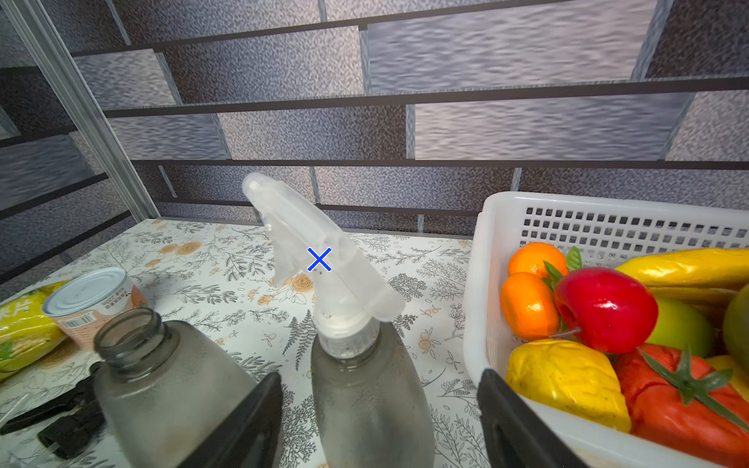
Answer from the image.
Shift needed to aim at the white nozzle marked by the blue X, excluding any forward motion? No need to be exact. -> Left by 2 centimeters and up by 3 centimeters.
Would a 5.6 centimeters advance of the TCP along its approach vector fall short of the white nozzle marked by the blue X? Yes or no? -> No.
